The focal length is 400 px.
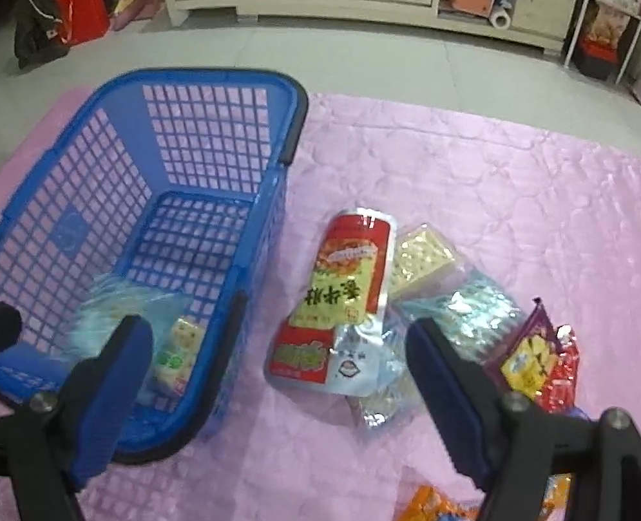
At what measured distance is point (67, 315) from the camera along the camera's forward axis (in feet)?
0.873

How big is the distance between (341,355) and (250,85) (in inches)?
8.02

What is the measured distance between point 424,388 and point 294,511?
0.188m

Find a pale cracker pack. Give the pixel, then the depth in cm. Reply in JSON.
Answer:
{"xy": [422, 259], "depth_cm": 30.8}

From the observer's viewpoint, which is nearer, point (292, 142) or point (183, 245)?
point (292, 142)

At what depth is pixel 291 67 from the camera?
1222 mm

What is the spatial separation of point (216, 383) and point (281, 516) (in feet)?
0.467

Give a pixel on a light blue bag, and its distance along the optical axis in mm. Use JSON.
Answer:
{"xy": [464, 313], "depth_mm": 270}

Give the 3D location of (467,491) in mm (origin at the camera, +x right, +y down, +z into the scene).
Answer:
(108, 166, 233)

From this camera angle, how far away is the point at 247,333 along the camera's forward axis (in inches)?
11.43

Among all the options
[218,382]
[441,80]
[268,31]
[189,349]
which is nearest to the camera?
[218,382]

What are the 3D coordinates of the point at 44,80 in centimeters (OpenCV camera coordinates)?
(-120.7, -77.1, 128.1)

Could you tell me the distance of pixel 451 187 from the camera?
1.227ft

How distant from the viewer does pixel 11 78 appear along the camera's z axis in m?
1.326

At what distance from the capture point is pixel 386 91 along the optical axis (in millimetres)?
1150

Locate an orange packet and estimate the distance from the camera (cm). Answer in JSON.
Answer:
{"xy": [438, 510], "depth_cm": 21.0}

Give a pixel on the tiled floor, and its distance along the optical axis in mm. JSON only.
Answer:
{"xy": [406, 62], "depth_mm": 1239}

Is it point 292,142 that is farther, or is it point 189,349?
point 189,349

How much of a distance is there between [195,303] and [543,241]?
325 millimetres

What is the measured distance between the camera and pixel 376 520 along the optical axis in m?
0.226

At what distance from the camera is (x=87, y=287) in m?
0.288
